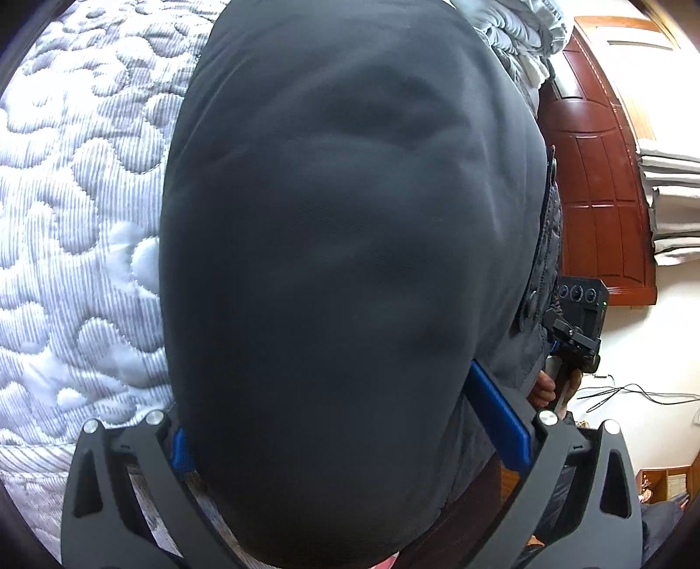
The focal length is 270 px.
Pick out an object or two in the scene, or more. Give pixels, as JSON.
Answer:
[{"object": "dark quilted jacket", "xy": [549, 245]}]

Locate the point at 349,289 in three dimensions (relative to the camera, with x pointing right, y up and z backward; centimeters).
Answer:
(-0.1, 0.0, -6.7)

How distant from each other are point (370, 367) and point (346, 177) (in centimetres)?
5.0

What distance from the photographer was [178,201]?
0.204ft

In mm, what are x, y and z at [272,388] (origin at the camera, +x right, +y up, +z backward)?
(-21, -27, -66)

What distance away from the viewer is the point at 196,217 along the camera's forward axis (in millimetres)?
61

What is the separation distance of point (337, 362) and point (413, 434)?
0.139ft

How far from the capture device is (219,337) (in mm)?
63

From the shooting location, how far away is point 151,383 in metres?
0.074

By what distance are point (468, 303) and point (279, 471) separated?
3.19 inches

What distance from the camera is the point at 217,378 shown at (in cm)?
6.4

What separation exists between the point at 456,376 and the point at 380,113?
8.6 cm

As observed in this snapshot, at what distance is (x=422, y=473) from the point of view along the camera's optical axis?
9.0 cm

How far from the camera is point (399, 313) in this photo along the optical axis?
7.1cm

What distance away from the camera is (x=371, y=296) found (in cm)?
6.8
